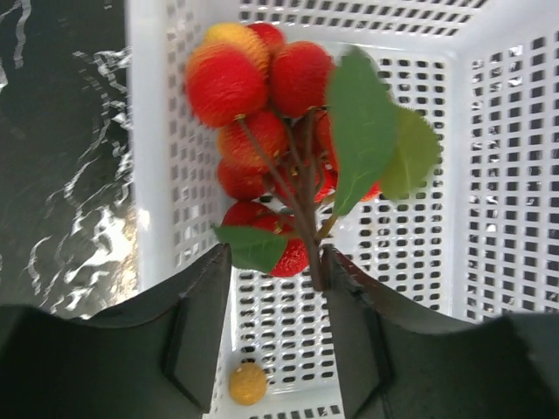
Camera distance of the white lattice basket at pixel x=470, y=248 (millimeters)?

276 mm

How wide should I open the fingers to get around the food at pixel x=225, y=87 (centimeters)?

3.5 cm

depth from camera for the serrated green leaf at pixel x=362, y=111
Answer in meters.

0.138 m

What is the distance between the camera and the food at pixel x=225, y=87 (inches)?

6.1 in

